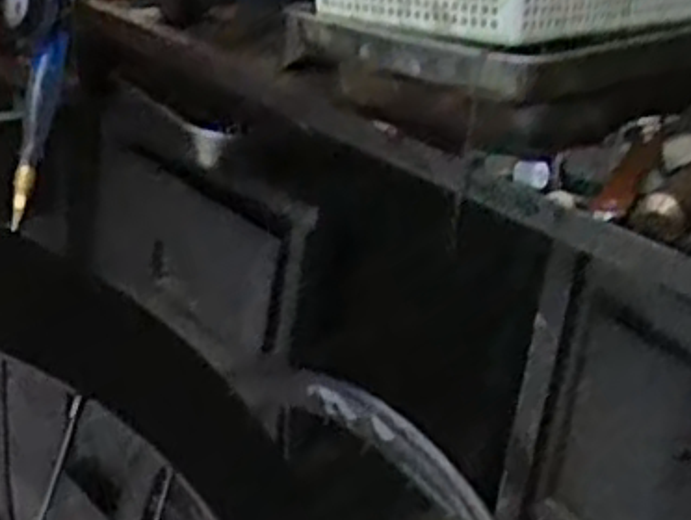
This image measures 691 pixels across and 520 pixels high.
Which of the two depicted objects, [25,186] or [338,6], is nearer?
[338,6]

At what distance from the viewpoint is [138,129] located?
1199mm

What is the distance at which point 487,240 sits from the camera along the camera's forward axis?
87.4cm

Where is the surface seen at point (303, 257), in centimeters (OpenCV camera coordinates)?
(-4.0, -0.3, 107.3)

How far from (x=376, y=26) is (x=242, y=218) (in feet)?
0.952

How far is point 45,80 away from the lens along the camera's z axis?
1.198m

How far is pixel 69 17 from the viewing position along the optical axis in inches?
47.46

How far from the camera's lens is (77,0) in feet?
3.995

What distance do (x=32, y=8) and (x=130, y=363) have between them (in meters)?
0.413

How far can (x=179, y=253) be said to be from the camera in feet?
3.931

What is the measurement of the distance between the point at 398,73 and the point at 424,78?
0.034 meters

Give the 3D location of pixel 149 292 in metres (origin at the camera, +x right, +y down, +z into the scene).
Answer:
(-0.218, 0.036, 1.237)

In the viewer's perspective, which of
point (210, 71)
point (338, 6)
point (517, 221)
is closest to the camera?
point (517, 221)

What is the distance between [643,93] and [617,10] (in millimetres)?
72

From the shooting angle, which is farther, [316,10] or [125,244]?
[125,244]

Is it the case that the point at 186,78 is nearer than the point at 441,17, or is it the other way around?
the point at 441,17

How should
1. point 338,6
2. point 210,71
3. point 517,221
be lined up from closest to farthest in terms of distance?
1. point 517,221
2. point 338,6
3. point 210,71

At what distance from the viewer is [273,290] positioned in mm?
1116

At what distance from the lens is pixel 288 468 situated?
46.45 inches

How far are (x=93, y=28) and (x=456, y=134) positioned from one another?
1.675 feet

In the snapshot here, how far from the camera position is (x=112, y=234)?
125.1 cm

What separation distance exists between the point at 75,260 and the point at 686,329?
749 mm

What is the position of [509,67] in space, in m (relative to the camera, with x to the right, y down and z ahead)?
(0.121, -0.142, 0.840)
